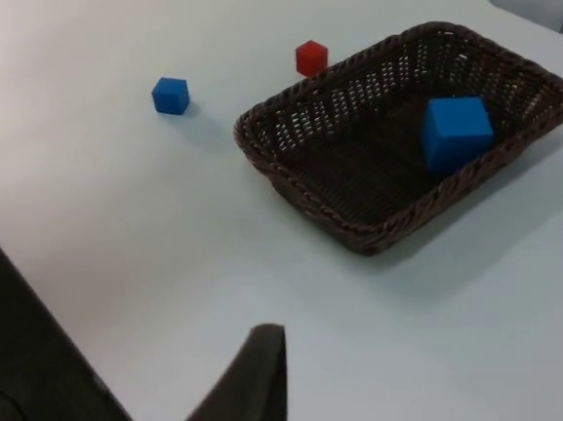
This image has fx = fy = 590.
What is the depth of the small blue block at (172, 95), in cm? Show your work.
Actual size ≈ 4.0 cm
Edge pixels: (152, 93), (189, 98)
Size in the image = sqrt((189 - 152)^2 + (98 - 93)^2) = 37 px
Distance = focal length * actual size / size in the image = 590 * 4.0 / 37 = 63.8 cm
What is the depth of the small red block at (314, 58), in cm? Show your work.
Actual size ≈ 3.6 cm
Edge pixels: (296, 58), (327, 58)
Size in the image = 327 - 296 = 31 px
Distance = focal length * actual size / size in the image = 590 * 3.6 / 31 = 68.5 cm
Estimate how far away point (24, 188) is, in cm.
57.9
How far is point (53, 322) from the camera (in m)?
0.471
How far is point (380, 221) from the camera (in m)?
0.532
